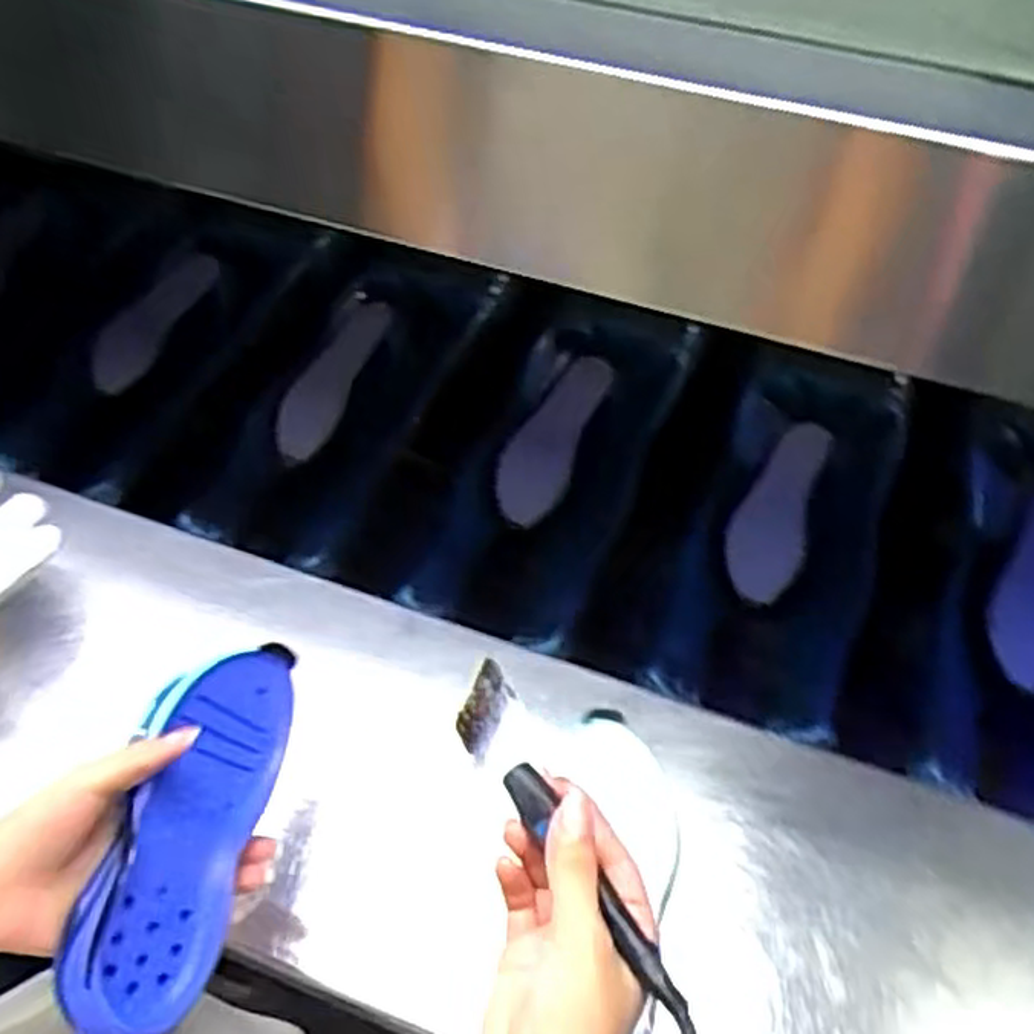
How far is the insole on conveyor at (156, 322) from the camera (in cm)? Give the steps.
Edge pixels: (199, 253), (95, 390)
Real size ≈ 15.3 cm
Size in pixels = √((199 − 95)² + (390 − 253)²) = 172 px
Focal length ≈ 1020 px
Distance from the camera = focal length × real size / size in pixels = 1020 × 15.3 / 172 = 90.7 cm
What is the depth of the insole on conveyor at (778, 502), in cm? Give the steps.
Edge pixels: (796, 423), (753, 604)
Real size ≈ 14.1 cm
Size in pixels = √((796 − 753)² + (604 − 423)²) = 186 px
Distance from the camera = focal length × real size / size in pixels = 1020 × 14.1 / 186 = 77.3 cm
